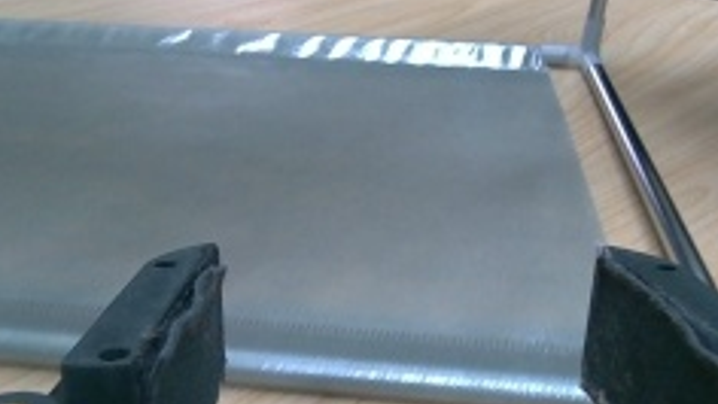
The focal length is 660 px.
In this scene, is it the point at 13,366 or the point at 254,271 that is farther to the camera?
the point at 254,271

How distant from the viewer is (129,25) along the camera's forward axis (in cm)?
42.5

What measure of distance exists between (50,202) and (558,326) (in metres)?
0.198

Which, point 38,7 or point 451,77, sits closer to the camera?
point 451,77

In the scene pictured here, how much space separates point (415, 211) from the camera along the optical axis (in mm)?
264

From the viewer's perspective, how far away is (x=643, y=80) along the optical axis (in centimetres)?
38.4

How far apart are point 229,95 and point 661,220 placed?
0.707 feet

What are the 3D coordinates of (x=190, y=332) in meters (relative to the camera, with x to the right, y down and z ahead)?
(-0.022, 0.017, 0.083)

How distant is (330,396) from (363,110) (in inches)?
7.33

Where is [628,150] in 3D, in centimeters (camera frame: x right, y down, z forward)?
(12.0, -2.3, 30.1)

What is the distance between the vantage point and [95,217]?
25.4 centimetres

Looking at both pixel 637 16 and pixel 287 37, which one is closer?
pixel 287 37

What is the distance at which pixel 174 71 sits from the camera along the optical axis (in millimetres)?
376

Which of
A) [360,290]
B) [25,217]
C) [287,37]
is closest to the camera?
[360,290]

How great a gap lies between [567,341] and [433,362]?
0.148 feet

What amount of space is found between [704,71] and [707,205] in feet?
0.514

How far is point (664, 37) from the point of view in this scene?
0.446 meters

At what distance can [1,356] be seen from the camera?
0.624ft

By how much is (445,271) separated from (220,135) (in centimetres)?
13.7

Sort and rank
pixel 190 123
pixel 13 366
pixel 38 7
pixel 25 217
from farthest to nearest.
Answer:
pixel 38 7 → pixel 190 123 → pixel 25 217 → pixel 13 366

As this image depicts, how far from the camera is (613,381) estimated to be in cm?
9.5

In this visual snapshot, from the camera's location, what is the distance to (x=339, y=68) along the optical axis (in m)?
0.385

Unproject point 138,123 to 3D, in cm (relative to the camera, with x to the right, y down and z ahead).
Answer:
(-10.7, -3.8, 32.0)
